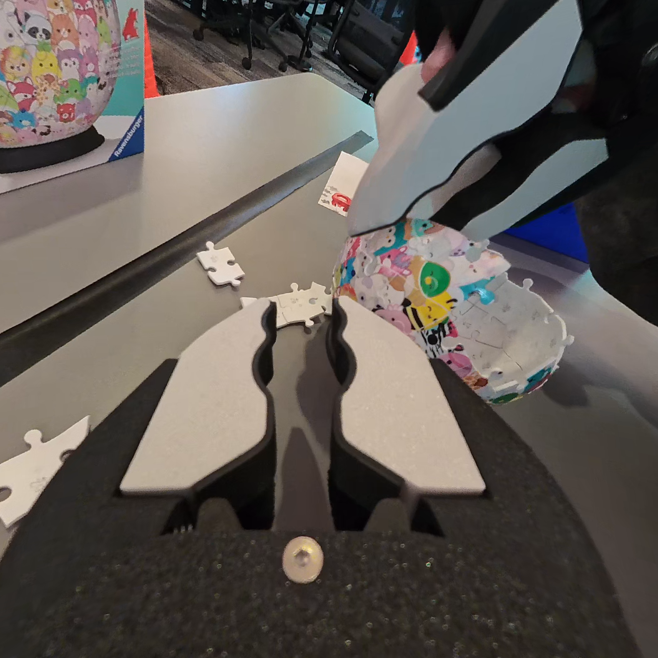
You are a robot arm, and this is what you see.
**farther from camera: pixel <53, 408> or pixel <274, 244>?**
Pixel <274, 244>.

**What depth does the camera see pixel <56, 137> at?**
About 20.4 centimetres.

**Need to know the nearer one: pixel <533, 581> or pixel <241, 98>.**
Pixel <533, 581>.

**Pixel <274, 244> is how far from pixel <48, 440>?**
About 19.2 centimetres.

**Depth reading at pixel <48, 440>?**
About 13.5 centimetres.

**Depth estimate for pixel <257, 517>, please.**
About 15.1 centimetres.

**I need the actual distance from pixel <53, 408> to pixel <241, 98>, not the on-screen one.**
About 42.6 centimetres.

